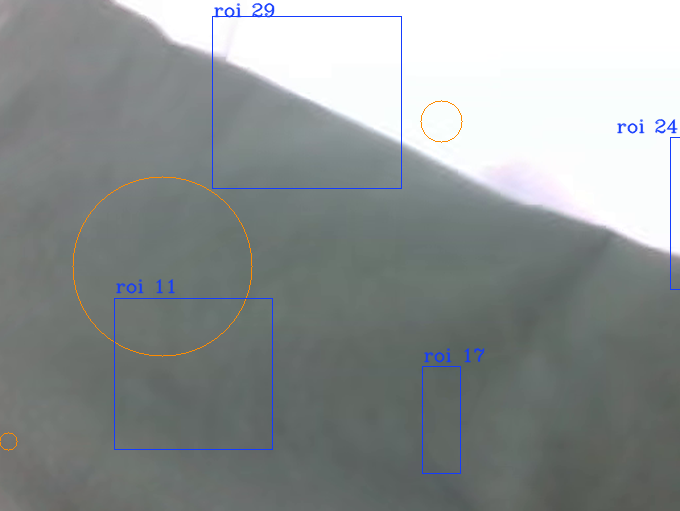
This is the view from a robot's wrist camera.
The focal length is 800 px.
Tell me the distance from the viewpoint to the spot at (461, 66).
43.9 centimeters
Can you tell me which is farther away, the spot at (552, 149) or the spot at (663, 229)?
The spot at (552, 149)
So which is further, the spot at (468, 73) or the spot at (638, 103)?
The spot at (468, 73)
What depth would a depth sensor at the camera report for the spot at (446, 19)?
47.1 centimeters
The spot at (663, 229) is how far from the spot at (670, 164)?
2.5 centimeters
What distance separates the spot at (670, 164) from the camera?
29.2 centimeters
